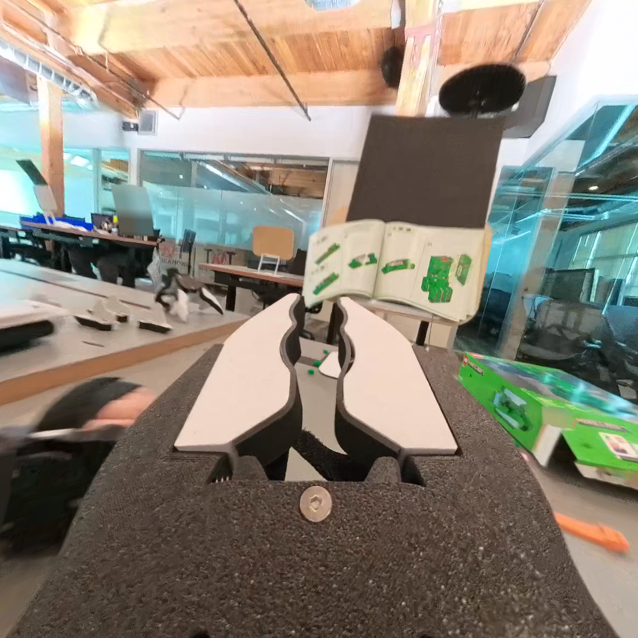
Please report the distance between the lens and point (392, 319). Round it. Say it as you would aloud.
Answer: Three hundred ninety-seven centimetres.
Based on this photo, what's the distance between point (392, 319) and point (159, 354)? Round it. Say it as you would aloud.
Answer: Three hundred seventy-two centimetres.
Which one is closer to the lens, point (468, 7) or point (159, 354), in this image?
Answer: Point (159, 354).
Between point (96, 439) and point (549, 91), which is further from where the shot was taken?
Answer: Point (549, 91).
How far into the scene is point (430, 248), counting from the camera? Round it. Say it as you would aloud.
Answer: Fifty-five centimetres.
